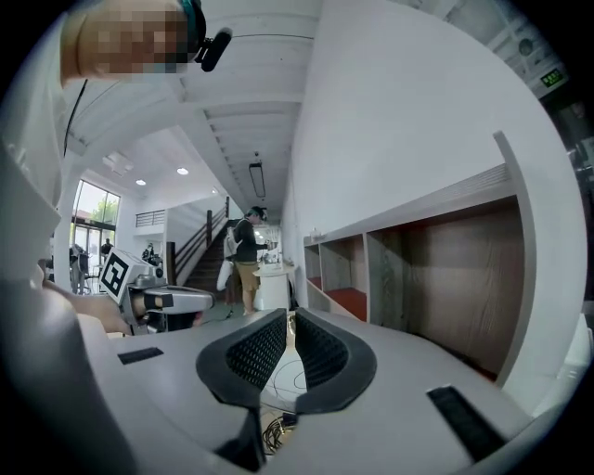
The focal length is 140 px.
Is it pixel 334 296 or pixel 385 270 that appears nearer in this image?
pixel 385 270

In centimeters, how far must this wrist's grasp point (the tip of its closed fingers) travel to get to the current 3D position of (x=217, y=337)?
6.0

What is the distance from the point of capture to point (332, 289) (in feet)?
1.774

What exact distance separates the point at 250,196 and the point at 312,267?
3034mm

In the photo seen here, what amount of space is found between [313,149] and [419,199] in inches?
35.50

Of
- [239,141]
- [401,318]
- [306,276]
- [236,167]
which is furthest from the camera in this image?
[236,167]

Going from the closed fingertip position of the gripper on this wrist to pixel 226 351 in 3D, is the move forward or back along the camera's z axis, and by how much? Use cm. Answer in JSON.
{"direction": "back", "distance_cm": 5.9}

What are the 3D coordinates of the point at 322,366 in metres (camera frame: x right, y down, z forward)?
(0.016, 0.079, 0.067)

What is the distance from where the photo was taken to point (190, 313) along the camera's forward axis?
0.157 m

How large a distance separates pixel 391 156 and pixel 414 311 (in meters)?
0.388

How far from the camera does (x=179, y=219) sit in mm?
2674

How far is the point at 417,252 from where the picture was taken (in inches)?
9.96

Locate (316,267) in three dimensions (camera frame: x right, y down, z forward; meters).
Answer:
(0.116, 0.183, 0.839)

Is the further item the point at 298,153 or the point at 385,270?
the point at 298,153

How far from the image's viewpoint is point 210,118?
1173 millimetres

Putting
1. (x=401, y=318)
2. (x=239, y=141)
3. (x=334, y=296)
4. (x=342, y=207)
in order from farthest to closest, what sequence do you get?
(x=239, y=141) > (x=342, y=207) > (x=334, y=296) > (x=401, y=318)

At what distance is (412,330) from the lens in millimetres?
242

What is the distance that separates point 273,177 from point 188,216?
2.361 m

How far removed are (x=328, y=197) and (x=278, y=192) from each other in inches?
106.21

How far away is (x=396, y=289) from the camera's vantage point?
26.6cm

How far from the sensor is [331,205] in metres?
0.705

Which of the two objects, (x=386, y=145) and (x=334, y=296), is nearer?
(x=386, y=145)

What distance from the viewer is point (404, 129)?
0.762 ft

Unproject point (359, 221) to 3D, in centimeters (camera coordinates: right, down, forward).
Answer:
(22.5, -5.9, 47.8)

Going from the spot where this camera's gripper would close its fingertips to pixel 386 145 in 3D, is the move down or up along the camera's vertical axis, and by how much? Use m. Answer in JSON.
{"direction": "up", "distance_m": 0.304}

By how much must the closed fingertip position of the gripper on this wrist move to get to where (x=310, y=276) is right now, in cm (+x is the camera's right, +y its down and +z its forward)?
(8.9, 18.0, 72.5)

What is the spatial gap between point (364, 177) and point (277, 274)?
118.5 centimetres
